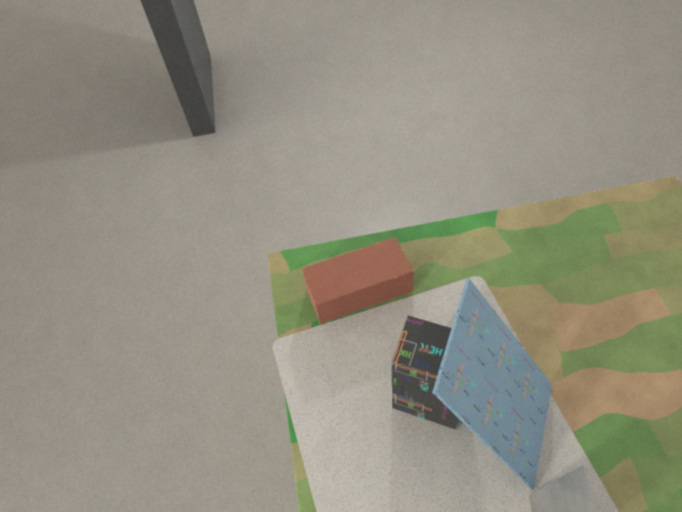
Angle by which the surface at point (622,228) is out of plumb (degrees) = 90
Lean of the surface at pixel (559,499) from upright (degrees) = 12
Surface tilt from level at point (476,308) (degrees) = 55
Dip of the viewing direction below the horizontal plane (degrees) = 54
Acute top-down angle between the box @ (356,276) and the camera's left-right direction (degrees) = 20
